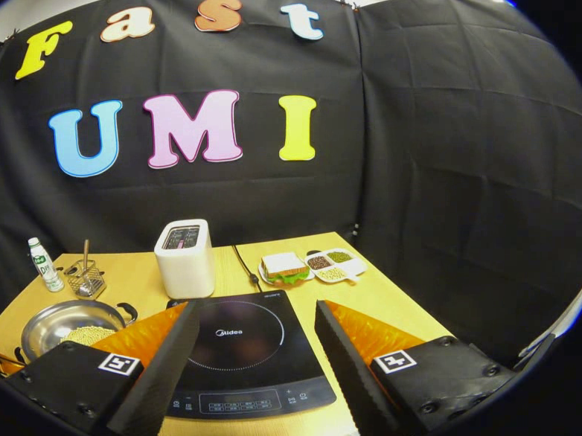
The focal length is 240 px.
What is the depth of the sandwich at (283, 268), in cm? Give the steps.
Physical span ≈ 11.3 cm
Endpoints: (263, 272), (305, 265)
Span in pixels = √((305 − 263)² + (272 − 265)²) = 43 px
Depth = focal length × physical span ÷ span in pixels = 240 × 11.3 ÷ 43 = 63.1 cm
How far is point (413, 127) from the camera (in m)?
0.781
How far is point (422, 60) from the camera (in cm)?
63.0
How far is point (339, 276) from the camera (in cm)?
58.6
